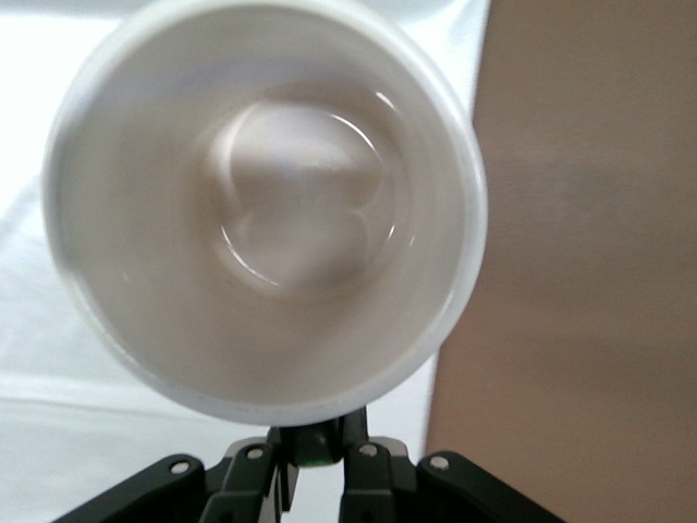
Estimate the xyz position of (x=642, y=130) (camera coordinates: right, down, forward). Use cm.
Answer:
(18.7, -8.6, 26.8)

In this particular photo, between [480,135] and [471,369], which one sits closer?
[480,135]

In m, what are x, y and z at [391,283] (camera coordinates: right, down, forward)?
(0.016, 0.008, 0.164)

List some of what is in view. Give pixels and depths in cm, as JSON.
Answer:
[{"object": "mug", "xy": [261, 207], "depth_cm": 17.8}]

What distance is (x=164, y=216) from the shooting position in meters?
0.151

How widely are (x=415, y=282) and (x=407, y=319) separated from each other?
17 mm

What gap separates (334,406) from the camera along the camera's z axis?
4.49 inches

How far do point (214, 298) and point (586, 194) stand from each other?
246 millimetres

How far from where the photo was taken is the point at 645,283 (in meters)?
0.284

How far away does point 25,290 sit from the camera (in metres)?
0.330

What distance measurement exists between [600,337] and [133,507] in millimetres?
300

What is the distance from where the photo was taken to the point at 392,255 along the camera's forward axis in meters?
0.173

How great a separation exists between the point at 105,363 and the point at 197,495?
0.914 ft

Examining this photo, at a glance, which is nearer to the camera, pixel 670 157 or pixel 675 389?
pixel 670 157

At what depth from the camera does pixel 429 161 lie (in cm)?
13.8

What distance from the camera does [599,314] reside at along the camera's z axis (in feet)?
0.954

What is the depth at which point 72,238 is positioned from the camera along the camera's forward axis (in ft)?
0.357

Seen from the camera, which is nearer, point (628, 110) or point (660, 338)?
point (628, 110)
